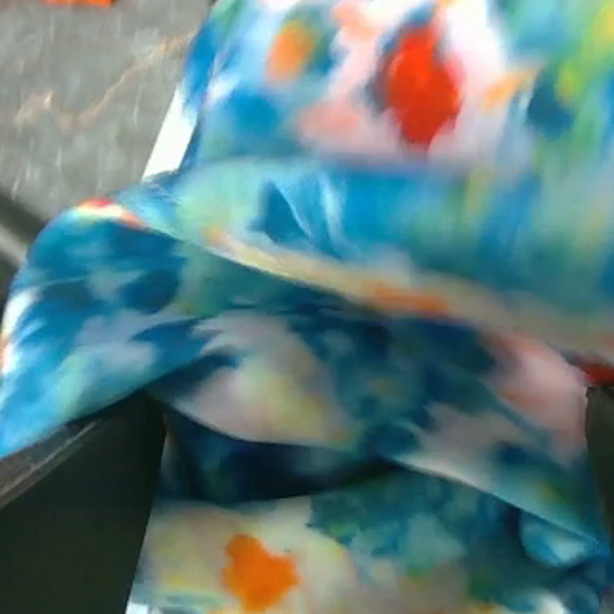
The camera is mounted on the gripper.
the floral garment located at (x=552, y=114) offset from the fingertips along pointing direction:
5 mm
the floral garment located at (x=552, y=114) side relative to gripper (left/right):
right
